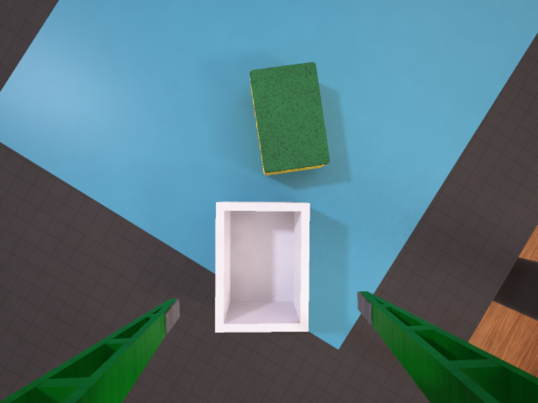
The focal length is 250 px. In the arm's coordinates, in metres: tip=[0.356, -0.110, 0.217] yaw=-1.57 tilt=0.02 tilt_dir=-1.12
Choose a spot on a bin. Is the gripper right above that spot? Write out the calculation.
Bin: at (261, 266)
Going straight down, the gripper lands at: (265, 253)
Error right in the image ≈ -0.004 m
Error up in the image ≈ -0.014 m
Image right, in the arm's axes = (cos(yaw), sin(yaw)) = (cos(-1.57), sin(-1.57)) = (0.001, -1.000)
Image up, in the arm's axes = (-sin(yaw), cos(yaw)) = (1.000, 0.001)
Move = error right · image right + error up · image up = -0.004 · (0.001, -1.000) + (-0.014) · (1.000, 0.001) = (-0.014, 0.004) m
Target = tip + move = (0.356, -0.110) + (-0.014, 0.004) = (0.342, -0.106) m
Distance to move = √((-0.014)² + 0.004²) = 0.015 m
Lined up (within 0.02 m)? 0.015 < 0.02, so yes
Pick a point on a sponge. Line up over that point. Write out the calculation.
Sponge: at (289, 118)
Going straight down, the gripper lands at: (265, 253)
Error right in the image ≈ 0.026 m
Error up in the image ≈ 0.132 m
Image right, in the arm's axes = (cos(yaw), sin(yaw)) = (cos(-1.57), sin(-1.57)) = (0.001, -1.000)
Image up, in the arm's axes = (-sin(yaw), cos(yaw)) = (1.000, 0.001)
Move = error right · image right + error up · image up = 0.026 · (0.001, -1.000) + 0.132 · (1.000, 0.001) = (0.132, -0.026) m
Target = tip + move = (0.356, -0.110) + (0.132, -0.026) = (0.488, -0.136) m
Distance to move = √(0.132² + (-0.026)²) = 0.135 m
Lined up before the move (within 0.02 m)? 0.135 ≥ 0.02, so no
